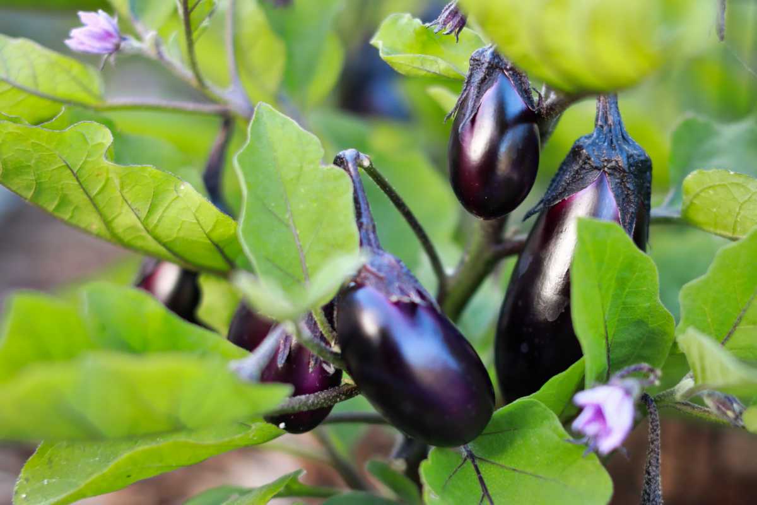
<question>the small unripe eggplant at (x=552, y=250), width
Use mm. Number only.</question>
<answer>47</answer>
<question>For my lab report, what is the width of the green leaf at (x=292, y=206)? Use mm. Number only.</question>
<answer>43</answer>
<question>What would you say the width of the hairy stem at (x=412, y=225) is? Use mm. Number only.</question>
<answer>4</answer>
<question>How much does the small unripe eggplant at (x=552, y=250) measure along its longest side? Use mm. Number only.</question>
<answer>129</answer>
